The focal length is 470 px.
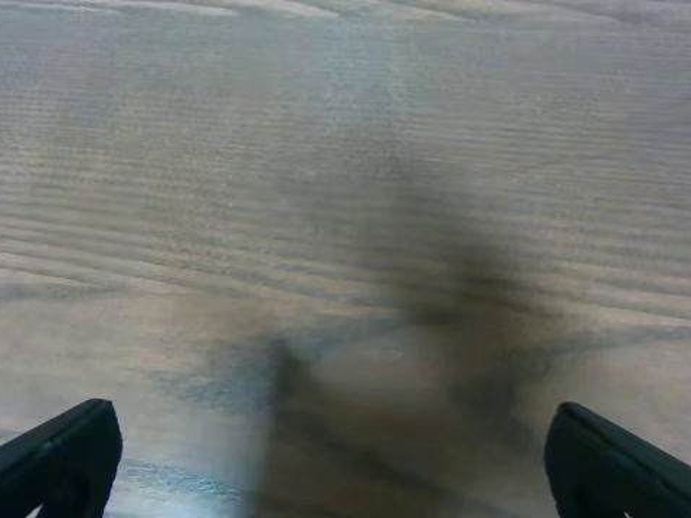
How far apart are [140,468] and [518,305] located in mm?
161

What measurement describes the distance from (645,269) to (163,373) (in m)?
0.205

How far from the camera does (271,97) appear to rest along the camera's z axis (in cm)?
24.8

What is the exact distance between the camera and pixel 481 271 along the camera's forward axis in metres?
0.202

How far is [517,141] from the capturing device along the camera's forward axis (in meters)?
0.232

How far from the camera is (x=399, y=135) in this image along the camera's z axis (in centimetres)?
23.5

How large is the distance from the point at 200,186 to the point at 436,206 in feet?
0.370

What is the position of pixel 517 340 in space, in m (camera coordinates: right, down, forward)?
(0.068, 0.032, 0.189)

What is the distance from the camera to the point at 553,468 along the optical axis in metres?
0.095

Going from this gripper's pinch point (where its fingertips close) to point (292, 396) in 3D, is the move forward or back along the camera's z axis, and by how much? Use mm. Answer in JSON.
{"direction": "forward", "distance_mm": 85}

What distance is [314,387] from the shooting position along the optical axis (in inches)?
7.16

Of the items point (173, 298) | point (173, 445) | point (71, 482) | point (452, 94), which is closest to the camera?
point (71, 482)

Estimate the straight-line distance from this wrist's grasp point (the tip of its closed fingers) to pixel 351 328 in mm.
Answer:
98

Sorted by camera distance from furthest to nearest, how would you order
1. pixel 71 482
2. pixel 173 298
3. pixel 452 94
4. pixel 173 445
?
pixel 452 94 → pixel 173 298 → pixel 173 445 → pixel 71 482

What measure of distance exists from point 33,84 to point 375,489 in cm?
27.7

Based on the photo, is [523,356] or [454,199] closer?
[523,356]

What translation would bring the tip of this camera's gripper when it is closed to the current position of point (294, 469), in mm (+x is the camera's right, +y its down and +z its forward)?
(-14, 43, 74)

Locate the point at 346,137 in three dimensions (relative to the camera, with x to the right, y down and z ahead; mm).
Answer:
(0, -61, 235)

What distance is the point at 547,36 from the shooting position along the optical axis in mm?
263

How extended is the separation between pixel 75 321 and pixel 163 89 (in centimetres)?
13.4

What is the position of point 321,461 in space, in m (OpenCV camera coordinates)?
(-0.009, 0.074, 0.170)

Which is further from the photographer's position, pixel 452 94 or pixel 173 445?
pixel 452 94

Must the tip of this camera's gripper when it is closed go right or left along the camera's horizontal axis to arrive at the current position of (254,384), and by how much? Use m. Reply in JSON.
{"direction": "left", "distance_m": 0.031}

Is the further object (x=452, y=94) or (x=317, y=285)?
(x=452, y=94)

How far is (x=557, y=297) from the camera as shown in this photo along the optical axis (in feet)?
0.645

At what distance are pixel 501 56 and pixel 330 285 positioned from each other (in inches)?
6.39

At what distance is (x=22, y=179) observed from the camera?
22.9 cm
